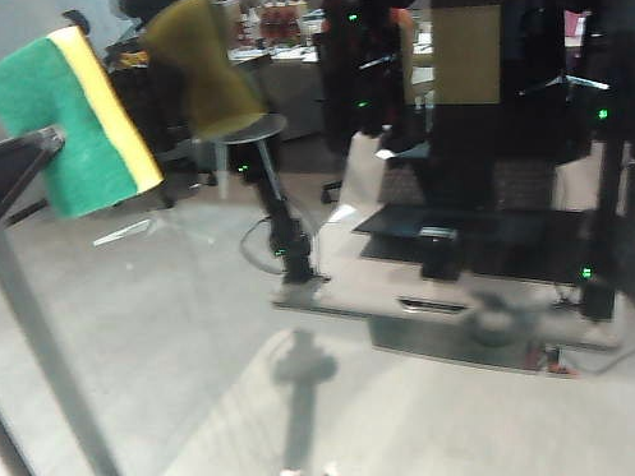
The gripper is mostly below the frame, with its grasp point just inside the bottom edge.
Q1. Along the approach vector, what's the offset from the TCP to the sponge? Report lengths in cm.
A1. 28.4

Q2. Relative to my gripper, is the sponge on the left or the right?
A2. left

